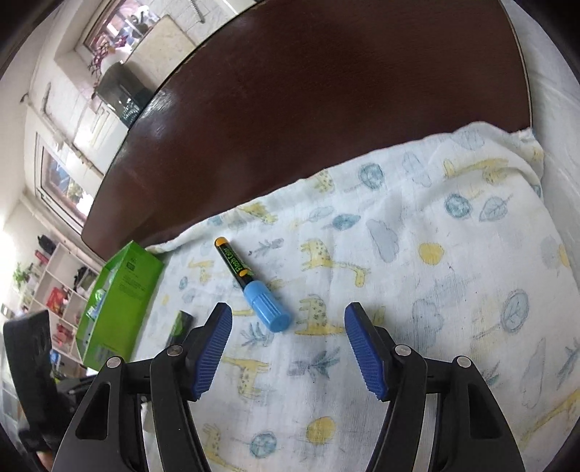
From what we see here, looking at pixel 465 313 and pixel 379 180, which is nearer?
pixel 465 313

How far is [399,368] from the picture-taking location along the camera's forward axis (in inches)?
2.55

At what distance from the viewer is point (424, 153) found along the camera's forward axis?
122 millimetres

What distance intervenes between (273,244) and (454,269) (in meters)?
0.14

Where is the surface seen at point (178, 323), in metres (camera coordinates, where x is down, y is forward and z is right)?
(0.073, 0.193, -0.108)

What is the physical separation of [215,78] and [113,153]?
1055mm

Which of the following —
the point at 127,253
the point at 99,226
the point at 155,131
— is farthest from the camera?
the point at 99,226

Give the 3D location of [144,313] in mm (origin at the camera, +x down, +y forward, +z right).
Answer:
(96, 273, -214)

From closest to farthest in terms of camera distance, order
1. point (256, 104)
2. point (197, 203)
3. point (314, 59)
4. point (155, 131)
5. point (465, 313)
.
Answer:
point (465, 313), point (314, 59), point (256, 104), point (155, 131), point (197, 203)

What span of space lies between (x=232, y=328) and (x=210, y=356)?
3.45 inches

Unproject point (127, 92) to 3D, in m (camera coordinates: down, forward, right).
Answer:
(-0.532, 0.466, -0.549)

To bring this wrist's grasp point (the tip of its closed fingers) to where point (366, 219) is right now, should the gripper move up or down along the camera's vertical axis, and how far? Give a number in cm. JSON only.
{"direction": "up", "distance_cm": 5.7}

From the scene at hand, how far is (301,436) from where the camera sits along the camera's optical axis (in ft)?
0.29

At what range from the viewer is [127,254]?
268 millimetres

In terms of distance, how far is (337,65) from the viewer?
0.348 feet

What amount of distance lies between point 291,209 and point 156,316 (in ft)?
0.71

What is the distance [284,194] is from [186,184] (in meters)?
0.11

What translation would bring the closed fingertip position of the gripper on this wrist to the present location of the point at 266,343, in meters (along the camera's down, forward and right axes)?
(0.027, 0.012, -0.016)

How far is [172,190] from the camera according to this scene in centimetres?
22.4

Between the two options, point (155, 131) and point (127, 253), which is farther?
point (127, 253)

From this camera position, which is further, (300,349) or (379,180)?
(379,180)

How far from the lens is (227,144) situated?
0.17m

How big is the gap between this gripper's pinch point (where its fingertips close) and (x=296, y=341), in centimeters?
2.1

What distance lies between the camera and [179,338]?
184 millimetres

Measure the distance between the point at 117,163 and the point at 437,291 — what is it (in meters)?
0.33

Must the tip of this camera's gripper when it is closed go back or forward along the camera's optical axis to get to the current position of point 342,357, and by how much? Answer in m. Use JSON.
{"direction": "back", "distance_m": 0.021}

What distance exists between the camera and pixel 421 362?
0.06m
